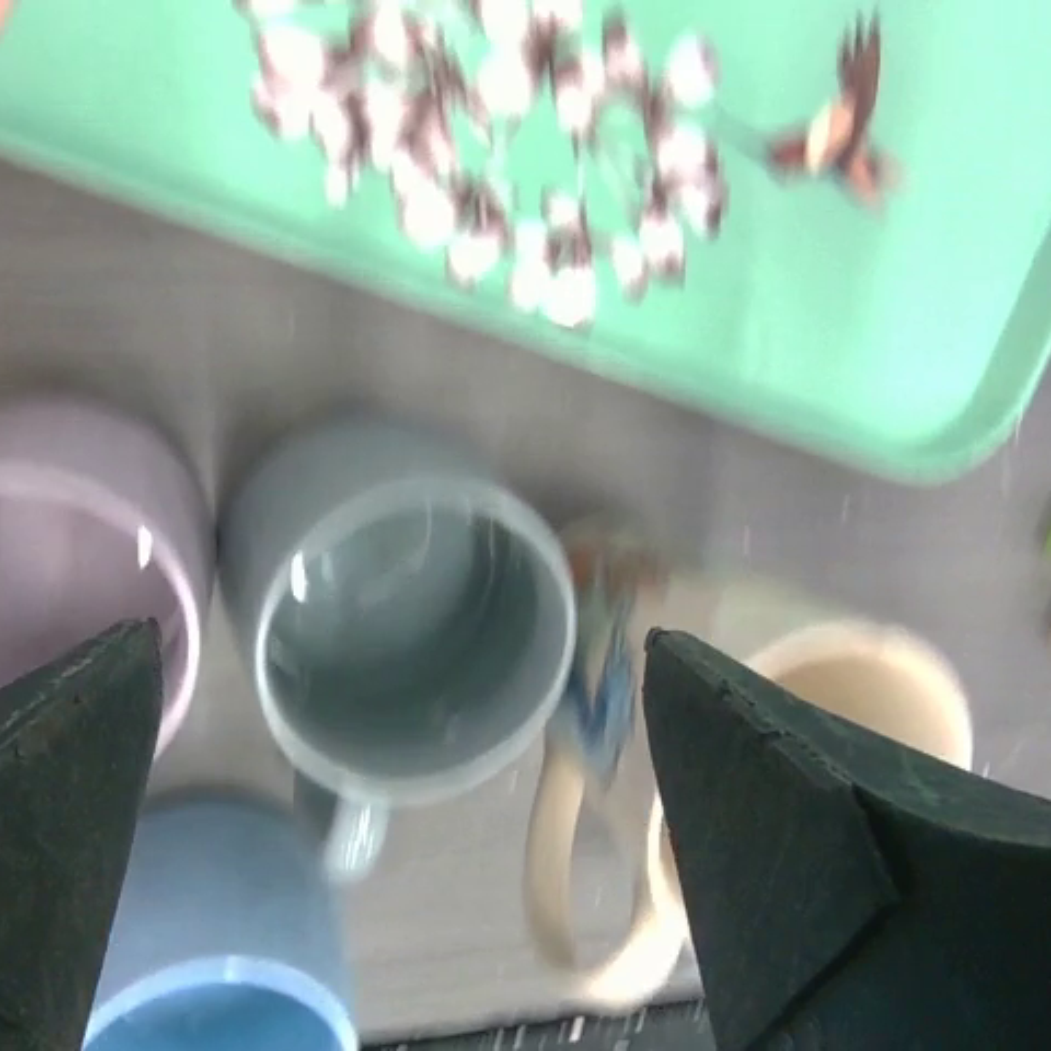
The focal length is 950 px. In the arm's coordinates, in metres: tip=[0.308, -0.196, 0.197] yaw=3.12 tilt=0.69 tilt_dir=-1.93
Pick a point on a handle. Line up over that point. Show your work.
Handle: at (349, 819)
Going straight down, the gripper lands at: (296, 503)
Error right in the picture ≈ 0.011 m
Error up in the picture ≈ -0.094 m
Picture right, in the arm's axes = (cos(yaw), sin(yaw)) = (cos(3.12), sin(3.12)) = (-1.000, 0.022)
Picture up, in the arm's axes = (-sin(yaw), cos(yaw)) = (-0.022, -1.000)
Move = error right × picture right + error up × picture up = 0.011 × (-1.000, 0.022) + (-0.094) × (-0.022, -1.000) = (-0.009, 0.094) m
Goal = tip + move = (0.308, -0.196) + (-0.009, 0.094) = (0.299, -0.102) m
Distance to move = √((-0.009)² + 0.094²) = 0.094 m
Lined up to begin with (within 0.02 m)? 0.094 ≥ 0.02, so no
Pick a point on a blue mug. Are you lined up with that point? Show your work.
Blue mug: at (226, 979)
Going straight down, the gripper lands at: (296, 503)
Error right in the picture ≈ -0.027 m
Error up in the picture ≈ -0.137 m
Picture right, in the arm's axes = (cos(yaw), sin(yaw)) = (cos(3.12), sin(3.12)) = (-1.000, 0.022)
Picture up, in the arm's axes = (-sin(yaw), cos(yaw)) = (-0.022, -1.000)
Move = error right × picture right + error up × picture up = -0.027 × (-1.000, 0.022) + (-0.137) × (-0.022, -1.000) = (0.030, 0.136) m
Goal = tip + move = (0.308, -0.196) + (0.030, 0.136) = (0.338, -0.060) m
Distance to move = √(0.030² + 0.136²) = 0.139 m
Lined up (within 0.02 m)? 0.139 ≥ 0.02, so no
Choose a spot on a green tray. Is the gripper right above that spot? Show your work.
Green tray: at (857, 322)
Going straight down, the gripper lands at: (296, 503)
Error right in the picture ≈ 0.219 m
Error up in the picture ≈ 0.046 m
Picture right, in the arm's axes = (cos(yaw), sin(yaw)) = (cos(3.12), sin(3.12)) = (-1.000, 0.022)
Picture up, in the arm's axes = (-sin(yaw), cos(yaw)) = (-0.022, -1.000)
Move = error right × picture right + error up × picture up = 0.219 × (-1.000, 0.022) + 0.046 × (-0.022, -1.000) = (-0.220, -0.041) m
Goal = tip + move = (0.308, -0.196) + (-0.220, -0.041) = (0.088, -0.237) m
Distance to move = √((-0.220)² + (-0.041)²) = 0.224 m
Lined up (within 0.02 m)? 0.224 ≥ 0.02, so no
